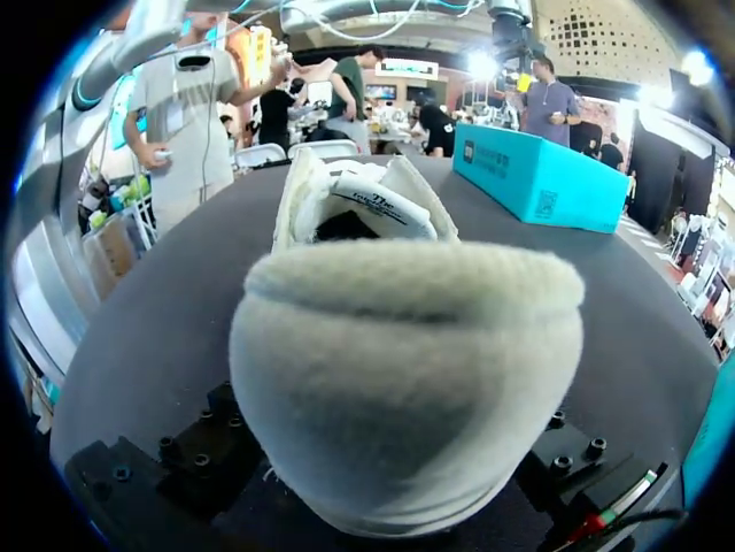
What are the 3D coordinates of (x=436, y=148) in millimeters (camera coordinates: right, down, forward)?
(405, -1021, 1616)

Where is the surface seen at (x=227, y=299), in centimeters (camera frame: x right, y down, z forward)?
(-14.2, 1.5, 18.7)

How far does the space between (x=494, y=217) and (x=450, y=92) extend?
5.30 meters

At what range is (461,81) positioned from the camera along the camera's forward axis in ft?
11.36

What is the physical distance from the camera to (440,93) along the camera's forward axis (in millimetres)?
3880

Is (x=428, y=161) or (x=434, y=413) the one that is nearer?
(x=434, y=413)

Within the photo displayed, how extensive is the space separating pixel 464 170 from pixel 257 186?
501mm

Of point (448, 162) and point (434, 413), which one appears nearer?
point (434, 413)

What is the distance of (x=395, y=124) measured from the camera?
222.2 centimetres

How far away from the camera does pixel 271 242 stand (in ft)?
0.88

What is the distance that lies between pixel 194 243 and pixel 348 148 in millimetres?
1162

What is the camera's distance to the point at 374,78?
378.4 cm

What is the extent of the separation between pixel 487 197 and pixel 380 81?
17.481 ft

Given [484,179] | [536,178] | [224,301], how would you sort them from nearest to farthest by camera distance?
1. [224,301]
2. [536,178]
3. [484,179]

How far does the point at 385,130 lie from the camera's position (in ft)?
7.16

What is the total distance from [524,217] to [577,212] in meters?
0.12

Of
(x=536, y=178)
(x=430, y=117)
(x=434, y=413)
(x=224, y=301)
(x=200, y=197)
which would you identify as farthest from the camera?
(x=430, y=117)

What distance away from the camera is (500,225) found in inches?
12.40

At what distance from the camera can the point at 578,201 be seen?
30.3cm

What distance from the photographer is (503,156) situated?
353 millimetres

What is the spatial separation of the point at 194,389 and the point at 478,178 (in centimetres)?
56.4

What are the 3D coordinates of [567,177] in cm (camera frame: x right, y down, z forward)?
(29.4, -16.8, 27.6)

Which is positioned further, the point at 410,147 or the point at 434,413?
the point at 410,147
